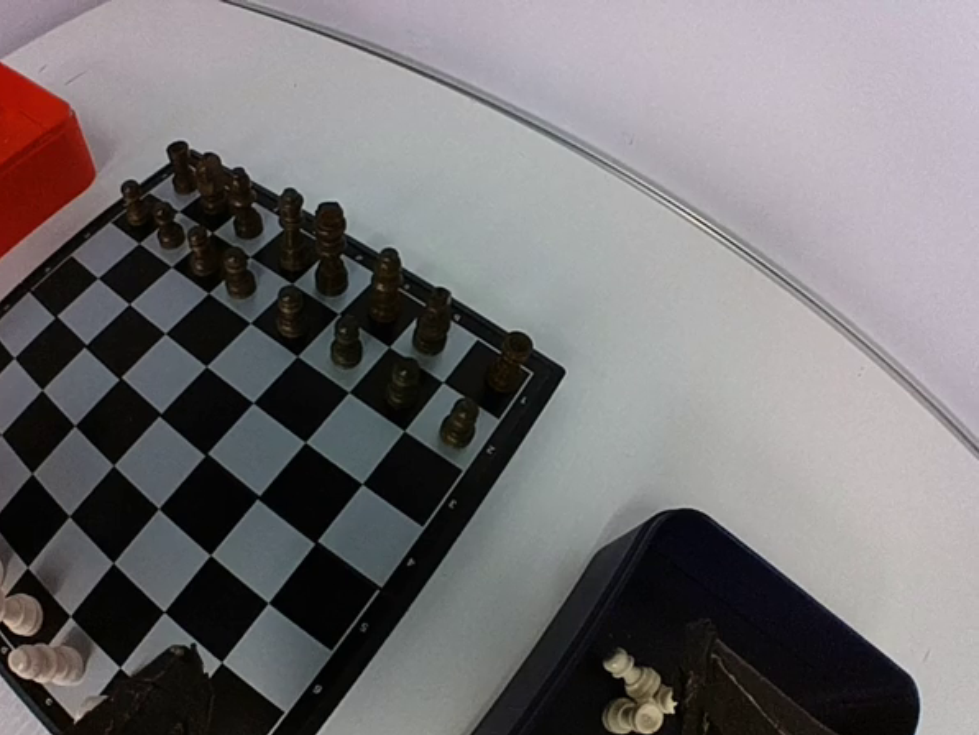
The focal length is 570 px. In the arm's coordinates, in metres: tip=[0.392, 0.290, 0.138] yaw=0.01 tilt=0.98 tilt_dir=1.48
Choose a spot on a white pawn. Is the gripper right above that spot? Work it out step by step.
White pawn: at (43, 665)
Where the gripper would land: (393, 686)
Error right in the image: about -0.134 m
Error up in the image: about -0.008 m (as if seen from straight overhead; perspective puts the point's pixel above the landing spot)
Image right, in the arm's axes = (cos(yaw), sin(yaw)) = (cos(0.01), sin(0.01)) = (1.000, 0.010)
Image up, in the arm's axes = (-sin(yaw), cos(yaw)) = (-0.010, 1.000)
Move = error right * image right + error up * image up = -0.134 * (1.000, 0.010) + (-0.008) * (-0.010, 1.000) = (-0.134, -0.009) m
New position = tip + move = (0.392, 0.290) + (-0.134, -0.009) = (0.258, 0.281) m
Distance to move = sqrt((-0.134)^2 + (-0.009)^2) = 0.134 m
Lined up (within 0.02 m)? 0.134 >= 0.02, so no
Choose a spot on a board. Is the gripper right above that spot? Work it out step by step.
Board: at (174, 472)
Where the gripper would land: (393, 686)
Error right in the image: about -0.099 m
Error up in the image: about 0.084 m
Image right, in the arm's axes = (cos(yaw), sin(yaw)) = (cos(0.01), sin(0.01)) = (1.000, 0.010)
Image up, in the arm's axes = (-sin(yaw), cos(yaw)) = (-0.010, 1.000)
Move = error right * image right + error up * image up = -0.099 * (1.000, 0.010) + 0.084 * (-0.010, 1.000) = (-0.100, 0.083) m
New position = tip + move = (0.392, 0.290) + (-0.100, 0.083) = (0.292, 0.373) m
Distance to move = sqrt((-0.100)^2 + 0.083^2) = 0.130 m
Lined up (within 0.02 m)? 0.130 >= 0.02, so no
